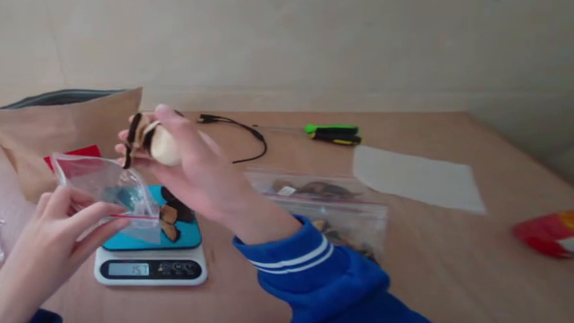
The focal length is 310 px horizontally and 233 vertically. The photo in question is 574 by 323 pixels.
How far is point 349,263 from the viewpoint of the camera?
0.26 meters

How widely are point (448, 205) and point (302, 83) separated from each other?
33.6 cm

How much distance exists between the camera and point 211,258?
396mm

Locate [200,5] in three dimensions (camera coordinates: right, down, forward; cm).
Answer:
(-12.4, -32.8, 48.8)

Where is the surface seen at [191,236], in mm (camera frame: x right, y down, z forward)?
(-107, 123, 374)

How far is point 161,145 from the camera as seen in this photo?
0.721ft

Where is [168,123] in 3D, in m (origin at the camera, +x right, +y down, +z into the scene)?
(-0.074, -0.035, 0.203)

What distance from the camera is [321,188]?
0.49 meters

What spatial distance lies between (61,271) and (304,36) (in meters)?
0.58

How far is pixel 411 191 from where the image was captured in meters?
0.62

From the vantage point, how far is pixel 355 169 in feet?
2.04

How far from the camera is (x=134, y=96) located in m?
0.31

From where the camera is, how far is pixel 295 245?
0.24m

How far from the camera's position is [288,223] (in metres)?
0.25
